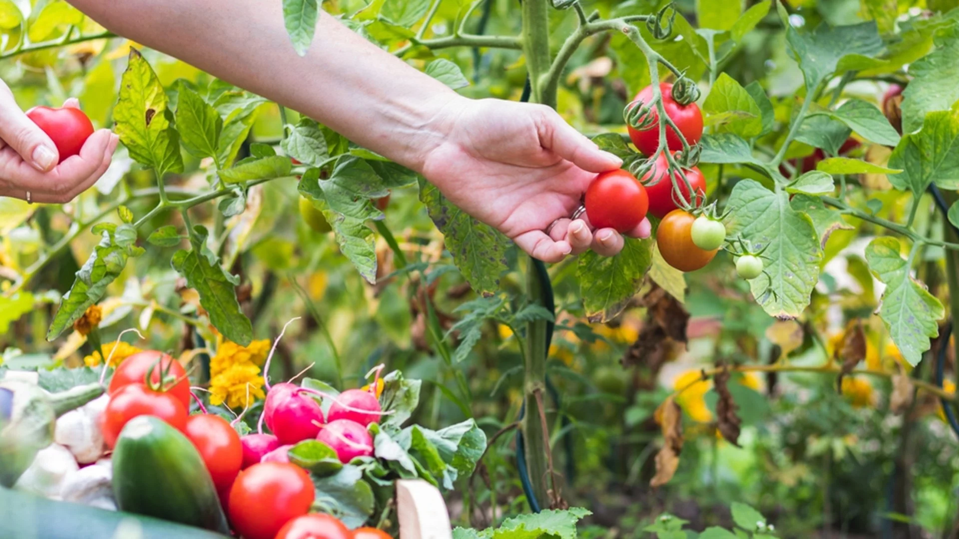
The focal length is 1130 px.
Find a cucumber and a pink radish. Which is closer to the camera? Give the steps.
Cucumber: pixel (164, 476), depth ≈ 64.4 cm
Pink radish: pixel (291, 413), depth ≈ 77.0 cm
Comparison: 64.4 < 77.0
Answer: cucumber
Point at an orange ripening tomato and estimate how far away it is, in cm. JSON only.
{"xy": [681, 243], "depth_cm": 86.8}
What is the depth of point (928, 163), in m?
0.977
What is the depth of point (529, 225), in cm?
98.1
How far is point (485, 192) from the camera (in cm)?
97.8
